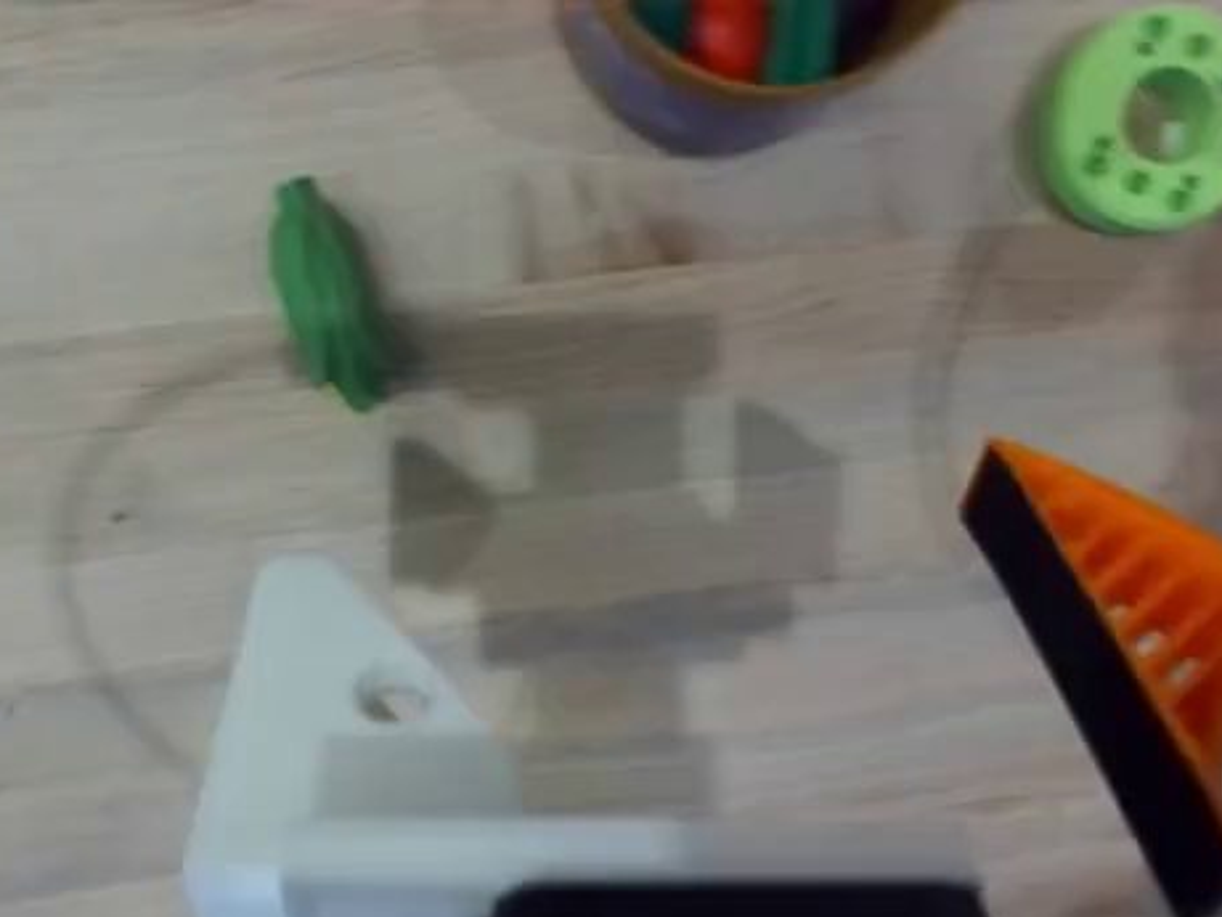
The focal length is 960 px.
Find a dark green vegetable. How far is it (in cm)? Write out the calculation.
Pixel: (324, 287)
Edge pixels: (292, 182), (361, 410)
Span in pixels = sqrt((361 - 292)^2 + (410 - 182)^2) = 238 px
Real span: about 9.8 cm
Distance = focal length * real span / span in pixels = 960 * 9.8 / 238 = 39.5 cm
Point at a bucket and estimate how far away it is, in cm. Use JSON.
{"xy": [735, 54], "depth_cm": 35.6}
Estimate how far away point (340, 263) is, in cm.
39.8
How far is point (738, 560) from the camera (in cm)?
41.5
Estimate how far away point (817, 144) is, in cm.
42.3
